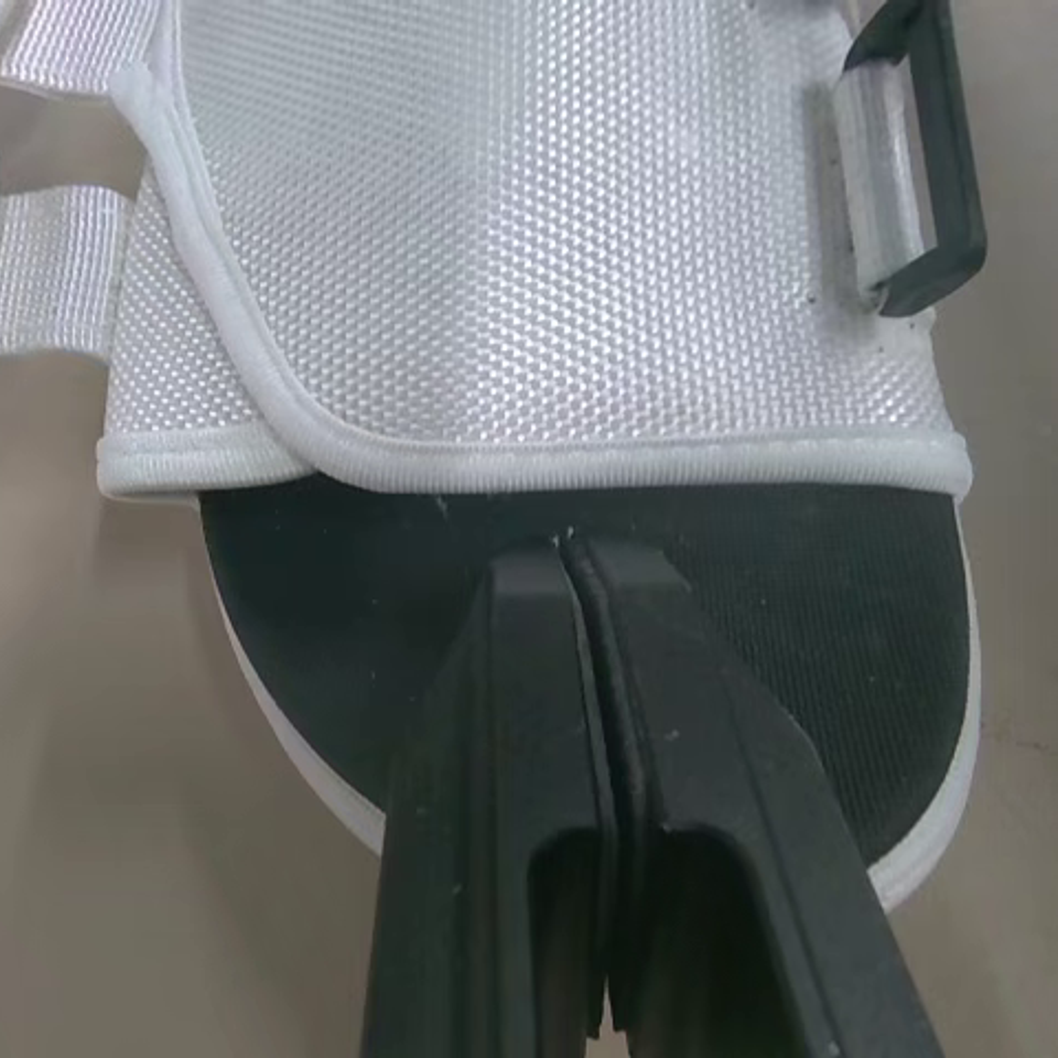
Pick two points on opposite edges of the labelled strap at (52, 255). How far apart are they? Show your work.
True size ≈ 2.3 cm
Edge pixels: (37, 351), (63, 188)
Size in pixels = √((63 − 37)² + (351 − 188)²) = 165 px
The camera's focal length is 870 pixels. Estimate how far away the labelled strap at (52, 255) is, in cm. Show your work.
Depth = focal length × true size ÷ size in pixels = 870 × 2.3 ÷ 165 = 12.1 cm
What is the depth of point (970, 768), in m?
0.097
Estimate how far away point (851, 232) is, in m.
0.104
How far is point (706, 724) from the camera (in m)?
0.063
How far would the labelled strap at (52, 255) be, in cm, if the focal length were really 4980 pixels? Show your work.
Depth = focal length × true size ÷ size in pixels = 4980 × 2.3 ÷ 165 = 69.4 cm
